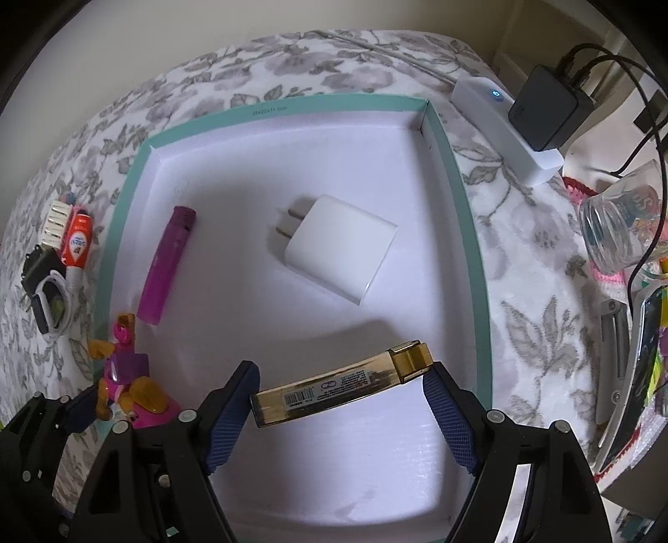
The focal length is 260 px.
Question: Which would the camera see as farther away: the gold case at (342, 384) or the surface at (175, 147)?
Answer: The surface at (175, 147).

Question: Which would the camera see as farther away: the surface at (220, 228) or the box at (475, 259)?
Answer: The surface at (220, 228).

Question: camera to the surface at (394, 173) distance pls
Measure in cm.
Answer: ~15 cm.

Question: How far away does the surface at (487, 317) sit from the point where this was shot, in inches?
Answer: ~4 in.

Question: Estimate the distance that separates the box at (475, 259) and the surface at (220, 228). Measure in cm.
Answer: ~15 cm.

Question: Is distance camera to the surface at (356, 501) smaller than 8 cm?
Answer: No.

